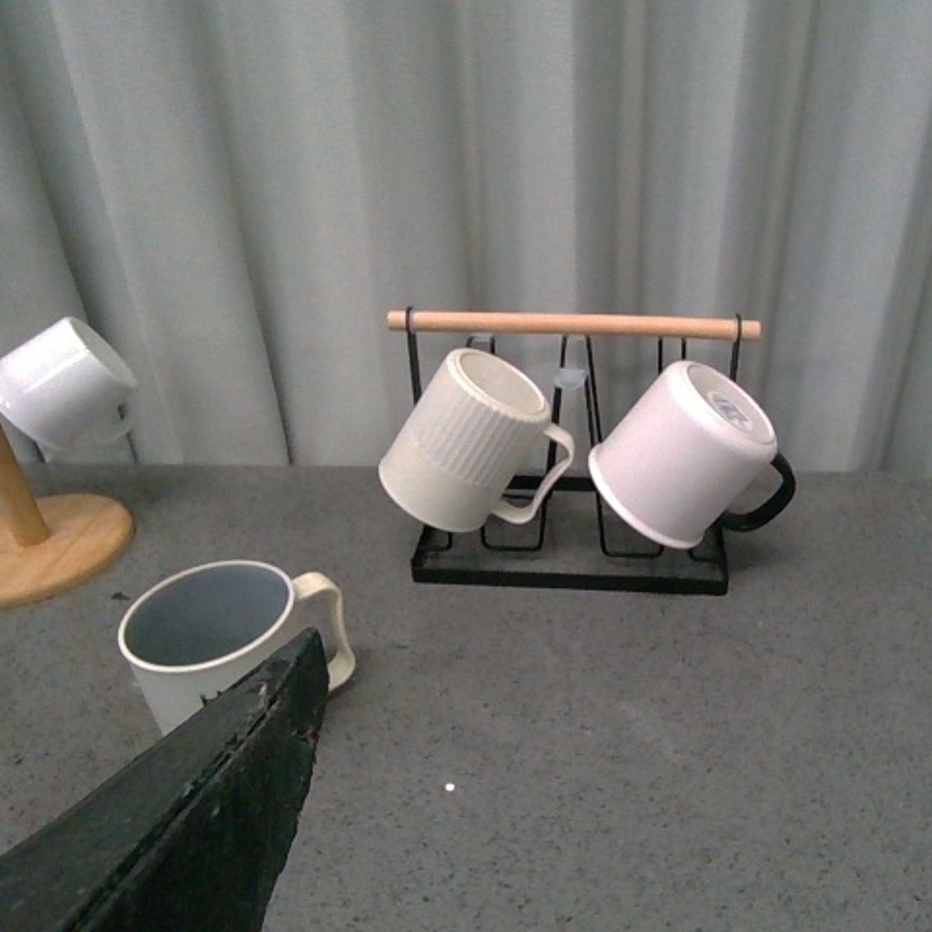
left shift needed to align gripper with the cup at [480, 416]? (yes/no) Yes
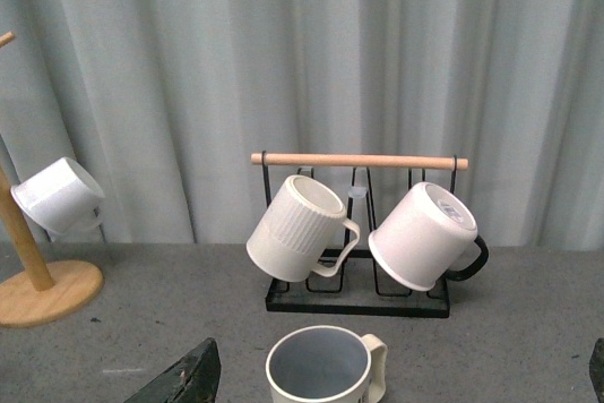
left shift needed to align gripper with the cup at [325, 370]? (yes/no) Yes
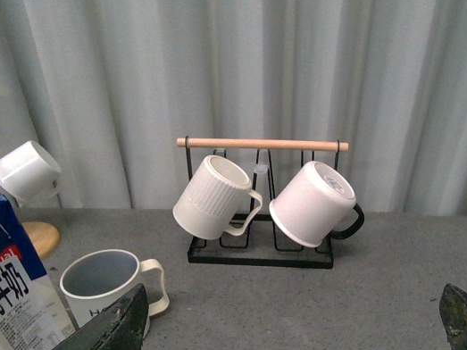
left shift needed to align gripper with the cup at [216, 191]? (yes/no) Yes
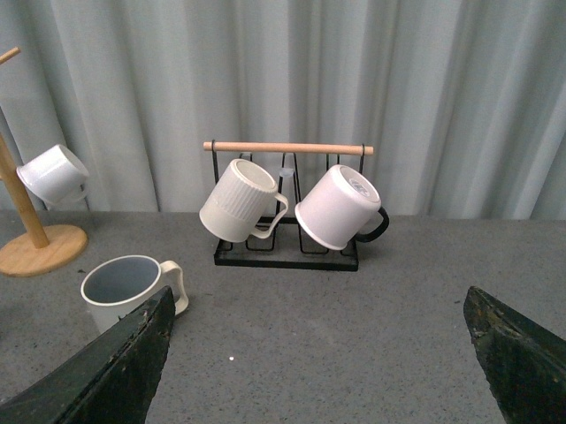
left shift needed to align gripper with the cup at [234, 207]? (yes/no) Yes
